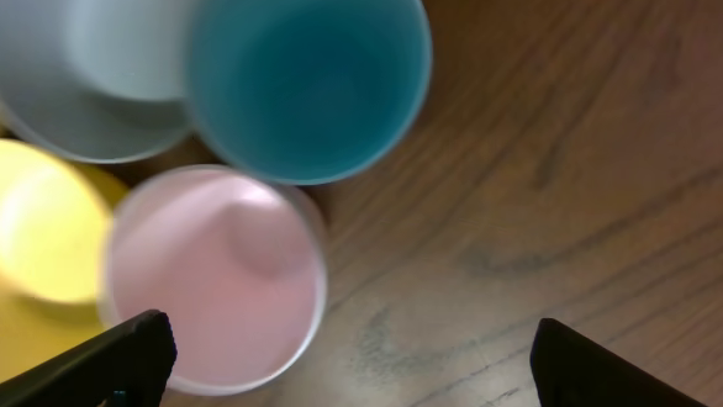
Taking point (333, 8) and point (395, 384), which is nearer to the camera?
point (333, 8)

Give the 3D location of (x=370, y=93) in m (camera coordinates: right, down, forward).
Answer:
(0.004, -0.054, 0.196)

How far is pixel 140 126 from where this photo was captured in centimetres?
20.1

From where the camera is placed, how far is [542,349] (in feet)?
0.304

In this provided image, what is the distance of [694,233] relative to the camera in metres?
0.201

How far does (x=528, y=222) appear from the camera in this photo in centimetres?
20.4

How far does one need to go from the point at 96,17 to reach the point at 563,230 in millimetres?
261

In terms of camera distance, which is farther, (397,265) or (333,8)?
(397,265)

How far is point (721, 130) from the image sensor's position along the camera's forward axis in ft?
0.639

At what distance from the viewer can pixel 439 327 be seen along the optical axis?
21.2 cm

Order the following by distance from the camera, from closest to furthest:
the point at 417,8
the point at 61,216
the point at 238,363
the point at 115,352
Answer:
the point at 115,352 → the point at 417,8 → the point at 238,363 → the point at 61,216

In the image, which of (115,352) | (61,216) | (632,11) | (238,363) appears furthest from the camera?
(61,216)

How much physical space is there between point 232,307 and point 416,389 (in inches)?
4.28

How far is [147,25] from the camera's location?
0.199 m

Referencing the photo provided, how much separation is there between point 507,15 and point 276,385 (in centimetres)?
22.5

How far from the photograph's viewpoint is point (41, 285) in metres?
0.216

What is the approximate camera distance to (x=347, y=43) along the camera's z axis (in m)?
0.190

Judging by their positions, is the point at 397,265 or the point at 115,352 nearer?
the point at 115,352

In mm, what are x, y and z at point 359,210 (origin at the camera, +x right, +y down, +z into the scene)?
(-1, 3, 207)

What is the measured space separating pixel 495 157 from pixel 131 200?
0.161 m

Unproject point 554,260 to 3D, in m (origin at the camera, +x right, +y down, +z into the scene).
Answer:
(0.097, 0.029, 0.205)

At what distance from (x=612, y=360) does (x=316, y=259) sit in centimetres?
8.0
